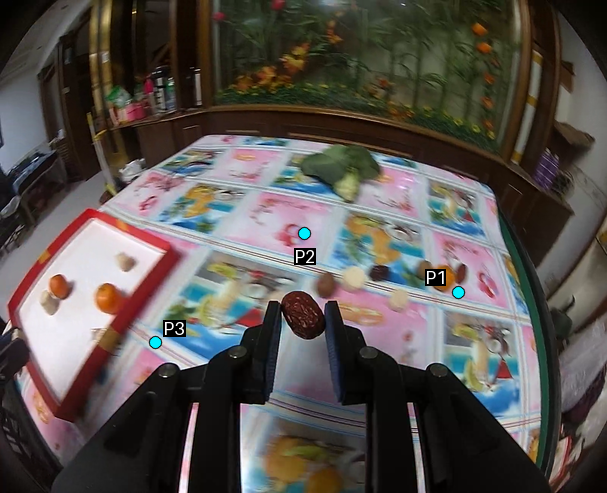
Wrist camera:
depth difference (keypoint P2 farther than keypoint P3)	5 inches
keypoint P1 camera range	9 inches
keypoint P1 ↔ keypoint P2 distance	8 inches
